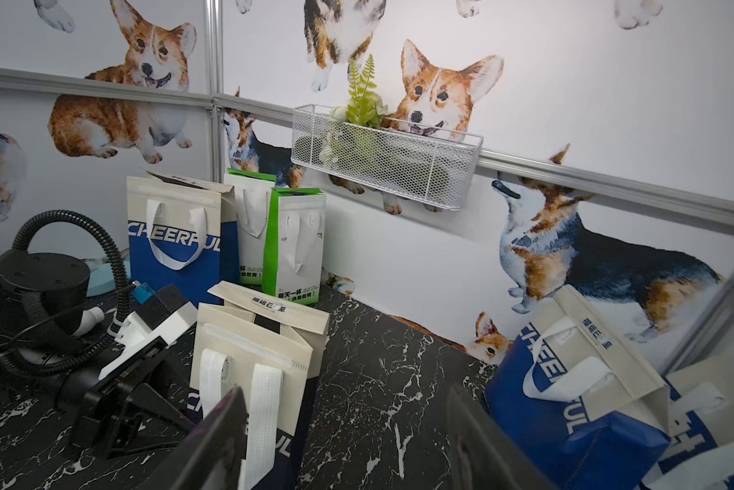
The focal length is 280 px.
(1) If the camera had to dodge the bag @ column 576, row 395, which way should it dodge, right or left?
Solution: Left
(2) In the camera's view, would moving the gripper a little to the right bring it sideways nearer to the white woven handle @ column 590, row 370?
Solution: Yes
